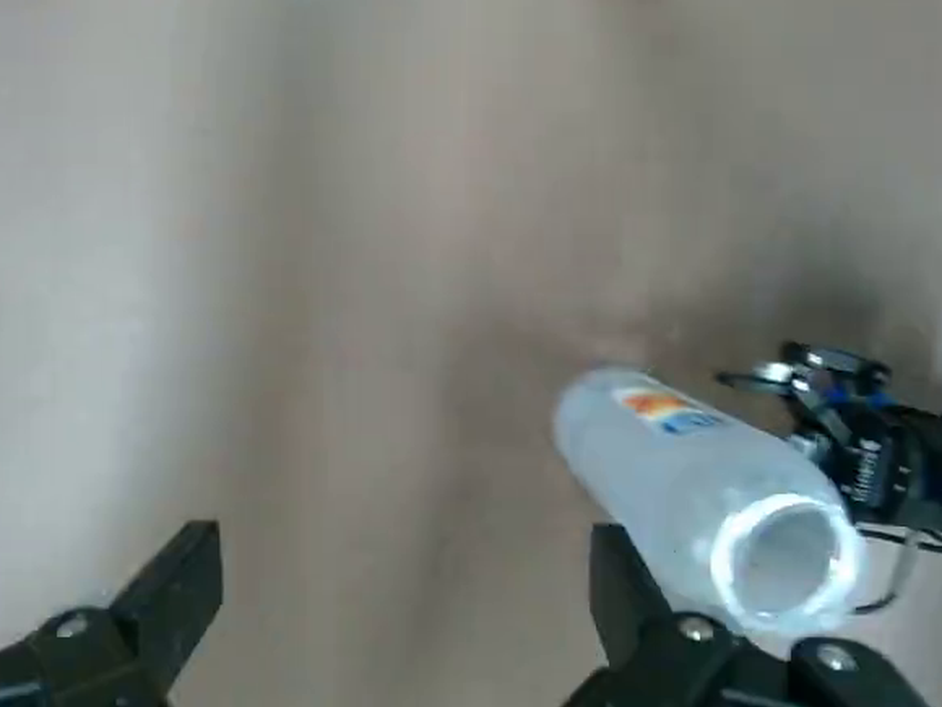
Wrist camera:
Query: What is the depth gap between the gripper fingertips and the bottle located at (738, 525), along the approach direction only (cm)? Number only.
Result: 11.1
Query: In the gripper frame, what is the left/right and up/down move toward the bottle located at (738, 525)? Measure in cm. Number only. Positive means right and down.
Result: [13.4, 4.9]
